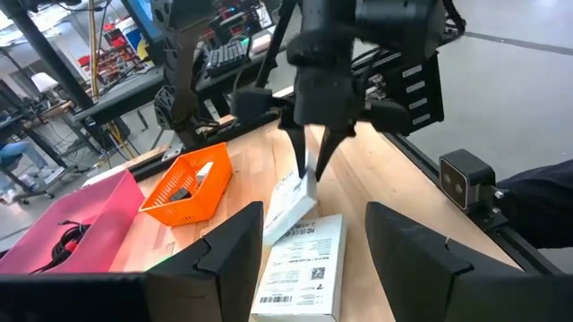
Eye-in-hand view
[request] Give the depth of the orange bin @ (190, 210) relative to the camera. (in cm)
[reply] 44.0 centimetres.
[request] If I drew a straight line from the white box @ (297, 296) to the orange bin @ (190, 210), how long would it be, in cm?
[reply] 24.0 centimetres.
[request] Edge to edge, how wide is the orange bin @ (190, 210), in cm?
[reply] 17.0 centimetres.
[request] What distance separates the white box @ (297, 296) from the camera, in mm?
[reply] 267 millimetres.
